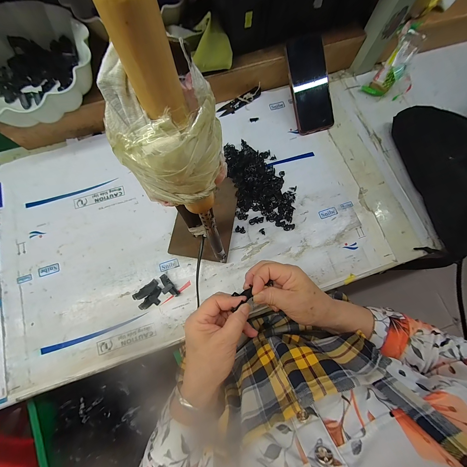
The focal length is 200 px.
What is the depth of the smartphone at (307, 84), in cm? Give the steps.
Edges: (303, 35), (316, 132)
Real size across the line of sight ≈ 19.0 cm
Apparent size = √((316 − 303)² + (132 − 35)²) = 98 px
Depth = focal length × real size / apparent size = 200 × 19.0 / 98 = 38.8 cm
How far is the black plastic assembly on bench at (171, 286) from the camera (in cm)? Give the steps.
Edges: (160, 276), (177, 296)
Real size across the line of sight ≈ 4.4 cm
Apparent size = √((177 − 160)² + (296 − 276)²) = 26 px
Depth = focal length × real size / apparent size = 200 × 4.4 / 26 = 33.8 cm
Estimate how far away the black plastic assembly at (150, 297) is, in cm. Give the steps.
Edges: (161, 288), (140, 309)
Real size across the line of sight ≈ 4.8 cm
Apparent size = √((161 − 140)² + (309 − 288)²) = 30 px
Depth = focal length × real size / apparent size = 200 × 4.8 / 30 = 32.0 cm
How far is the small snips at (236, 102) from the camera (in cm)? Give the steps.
Edges: (219, 116), (261, 90)
Real size across the line of sight ≈ 10.3 cm
Apparent size = √((261 − 219)² + (116 − 90)²) = 49 px
Depth = focal length × real size / apparent size = 200 × 10.3 / 49 = 42.0 cm
